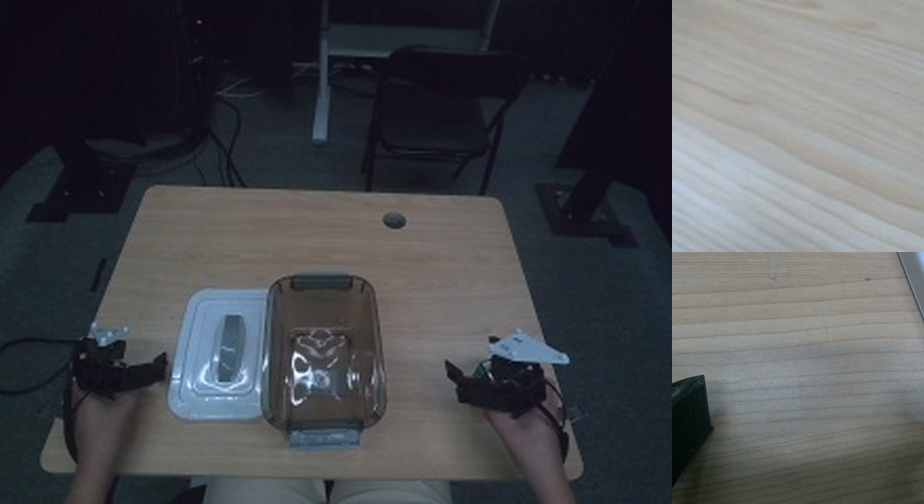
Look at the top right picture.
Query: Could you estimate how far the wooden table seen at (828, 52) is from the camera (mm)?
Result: Somewhere near 281 millimeters.
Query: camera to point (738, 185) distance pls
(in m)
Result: Depth: 0.21 meters.
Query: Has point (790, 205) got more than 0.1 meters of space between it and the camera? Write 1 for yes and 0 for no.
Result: 1
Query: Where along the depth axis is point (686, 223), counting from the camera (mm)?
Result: 198 millimeters.
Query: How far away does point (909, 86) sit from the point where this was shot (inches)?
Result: 11 inches.
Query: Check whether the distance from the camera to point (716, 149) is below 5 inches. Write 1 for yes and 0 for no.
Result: 0
